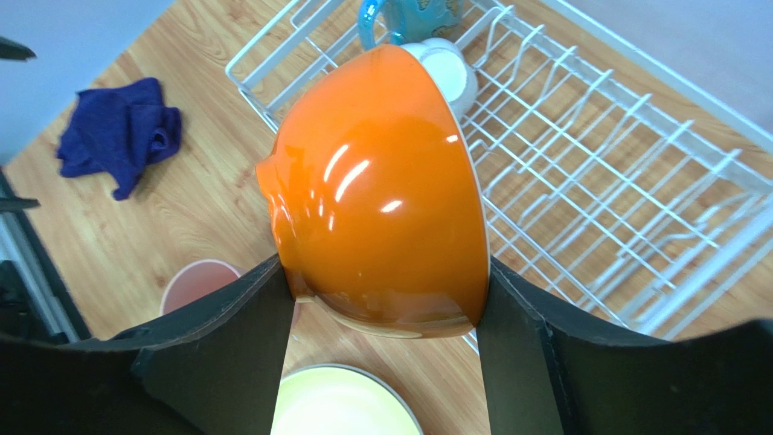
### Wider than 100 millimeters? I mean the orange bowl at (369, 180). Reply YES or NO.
NO.

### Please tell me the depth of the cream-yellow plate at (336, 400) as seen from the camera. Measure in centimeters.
Depth: 40 centimeters.

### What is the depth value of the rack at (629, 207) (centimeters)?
The camera is 38 centimeters from the rack at (629, 207).

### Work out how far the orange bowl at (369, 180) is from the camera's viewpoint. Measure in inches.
I'd say 4 inches.

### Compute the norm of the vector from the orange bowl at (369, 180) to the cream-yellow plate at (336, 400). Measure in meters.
I get 0.36 meters.

